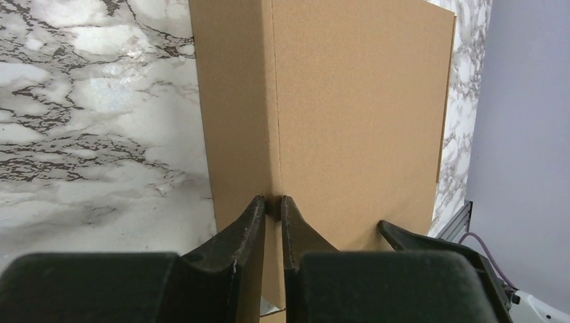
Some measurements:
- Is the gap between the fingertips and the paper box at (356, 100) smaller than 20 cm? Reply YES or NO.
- YES.
